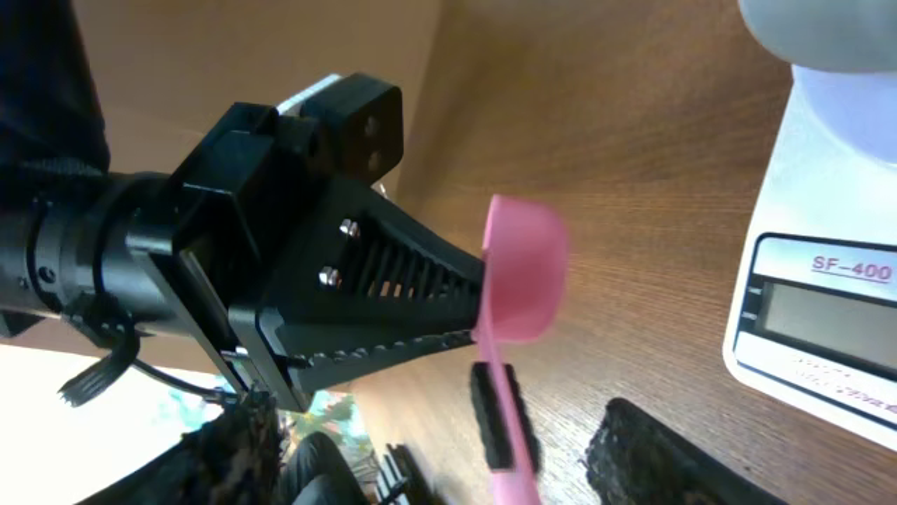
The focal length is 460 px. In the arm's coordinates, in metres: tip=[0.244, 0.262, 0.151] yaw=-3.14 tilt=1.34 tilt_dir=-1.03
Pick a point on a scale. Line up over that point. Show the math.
Scale: pixel (810, 328)
Spot straight below the gripper: (477, 422)
Error right in the picture: about 0.006 m
Error up in the picture: about 0.044 m
Picture right, in the arm's axes = (cos(yaw), sin(yaw)) = (cos(-3.14), sin(-3.14)) = (-1.000, -0.002)
Picture up, in the arm's axes = (-sin(yaw), cos(yaw)) = (0.002, -1.000)
Move = error right * picture right + error up * picture up = 0.006 * (-1.000, -0.002) + 0.044 * (0.002, -1.000) = (-0.006, -0.044) m
Goal = tip + move = (0.244, 0.262) + (-0.006, -0.044) = (0.238, 0.218) m
Length of the move = sqrt((-0.006)^2 + (-0.044)^2) = 0.044 m
Already lined up (within 0.02 m)? 0.044 >= 0.02, so no
